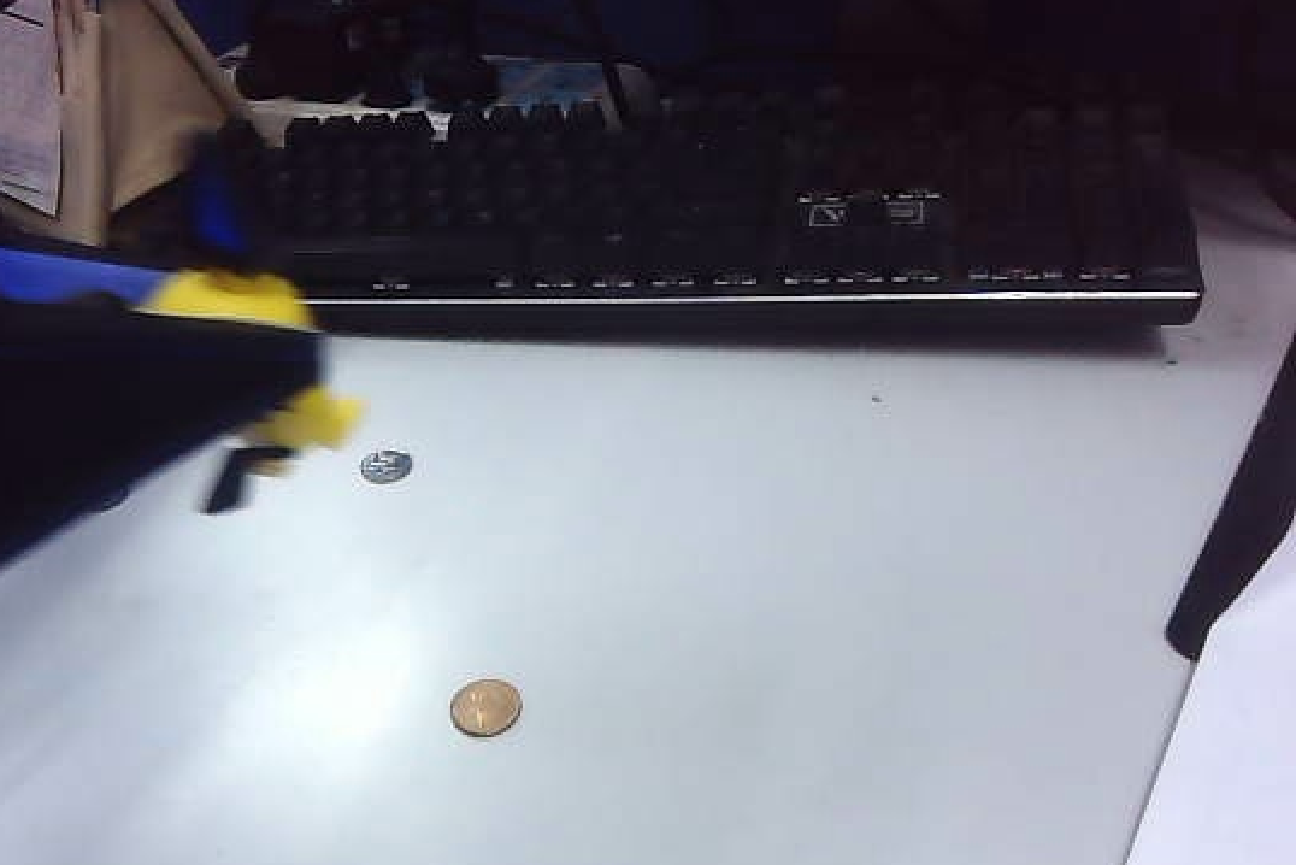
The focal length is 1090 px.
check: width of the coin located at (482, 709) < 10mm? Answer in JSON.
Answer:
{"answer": false}
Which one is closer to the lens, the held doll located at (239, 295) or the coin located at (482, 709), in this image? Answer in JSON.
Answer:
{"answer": "held doll"}
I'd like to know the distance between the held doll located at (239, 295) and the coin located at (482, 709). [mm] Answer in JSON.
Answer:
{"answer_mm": 136}
